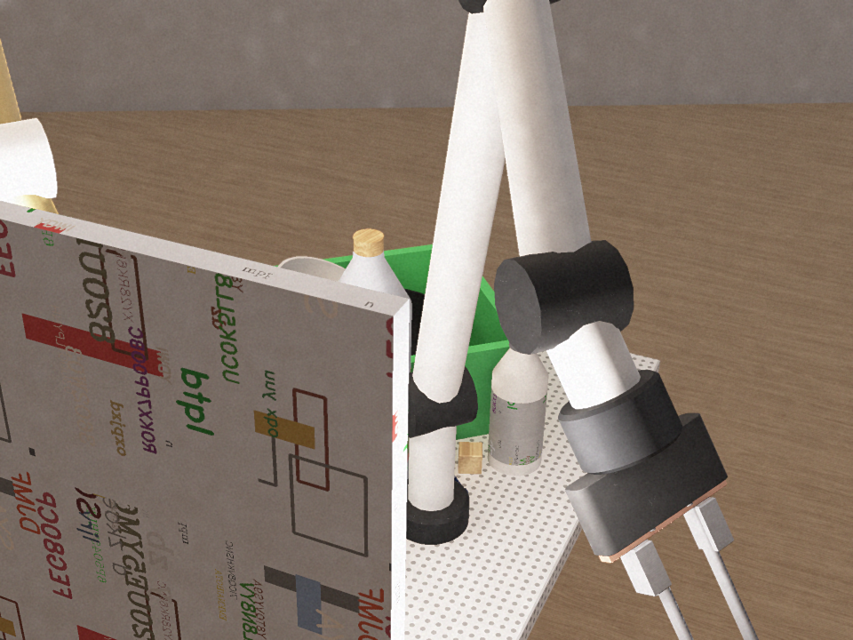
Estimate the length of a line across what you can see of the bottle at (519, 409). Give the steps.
True span ≈ 6.0 cm
Edge pixels: (490, 407), (544, 412)
Span in the image = √((544 - 490)² + (412 - 407)²) = 54 px
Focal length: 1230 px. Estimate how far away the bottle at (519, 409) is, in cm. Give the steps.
Distance = focal length · true span / span in the image = 1230 · 6.0 / 54 = 136.7 cm
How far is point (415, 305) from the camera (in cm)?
158.0
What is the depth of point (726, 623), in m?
2.341
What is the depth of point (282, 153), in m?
4.163
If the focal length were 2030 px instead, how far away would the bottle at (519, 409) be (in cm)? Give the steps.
Distance = focal length · true span / span in the image = 2030 · 6.0 / 54 = 225.6 cm
